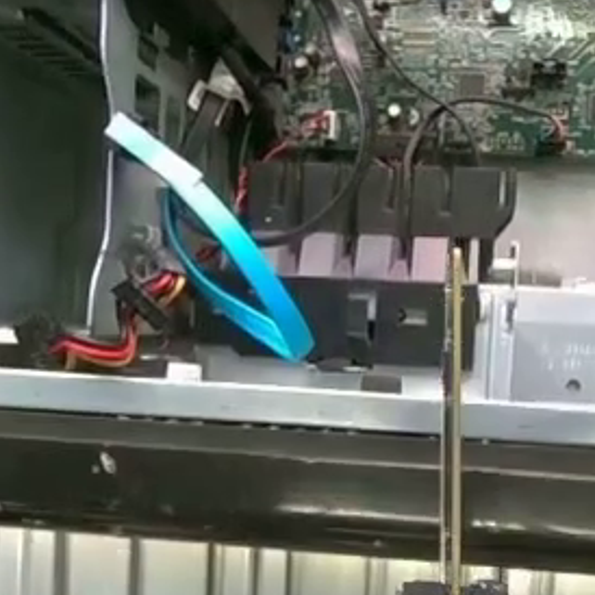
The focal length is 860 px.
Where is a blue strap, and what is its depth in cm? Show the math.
Pixel: (166, 161)
Opposite edges: (116, 115), (293, 359)
Span in the image = sqrt((293 - 116)^2 + (359 - 115)^2) = 301 px
Actual span: about 9.5 cm
Distance = focal length * actual span / span in the image = 860 * 9.5 / 301 = 27.1 cm
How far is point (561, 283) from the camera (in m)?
0.389
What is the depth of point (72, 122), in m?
0.387
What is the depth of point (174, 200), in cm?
31.1
